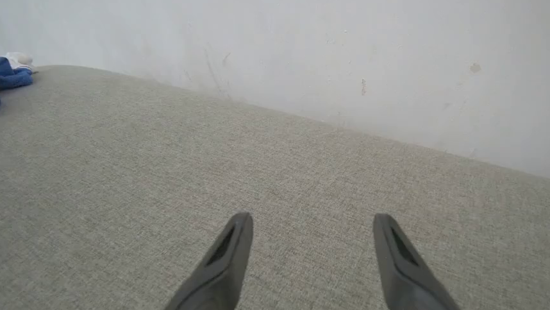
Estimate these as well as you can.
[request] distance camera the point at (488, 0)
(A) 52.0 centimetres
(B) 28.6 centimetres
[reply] B
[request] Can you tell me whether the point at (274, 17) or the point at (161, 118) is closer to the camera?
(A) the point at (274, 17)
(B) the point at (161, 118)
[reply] B
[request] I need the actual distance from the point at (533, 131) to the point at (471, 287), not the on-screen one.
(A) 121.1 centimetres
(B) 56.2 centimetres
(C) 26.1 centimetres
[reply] C
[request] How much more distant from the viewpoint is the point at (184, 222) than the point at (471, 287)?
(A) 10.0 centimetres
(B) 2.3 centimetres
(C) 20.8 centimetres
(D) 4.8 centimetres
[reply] D
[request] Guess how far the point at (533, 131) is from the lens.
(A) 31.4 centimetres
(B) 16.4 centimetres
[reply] A
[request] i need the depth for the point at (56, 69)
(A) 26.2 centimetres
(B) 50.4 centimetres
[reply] B
